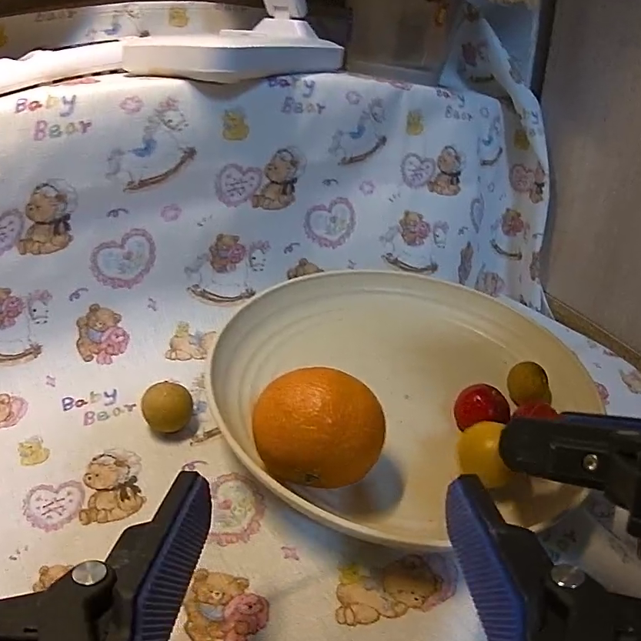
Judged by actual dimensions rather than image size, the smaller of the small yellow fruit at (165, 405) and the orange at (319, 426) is the small yellow fruit.
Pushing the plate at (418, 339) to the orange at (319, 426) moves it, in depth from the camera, closer
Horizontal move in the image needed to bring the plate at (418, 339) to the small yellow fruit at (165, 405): left.
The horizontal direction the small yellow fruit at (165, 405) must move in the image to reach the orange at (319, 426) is right.
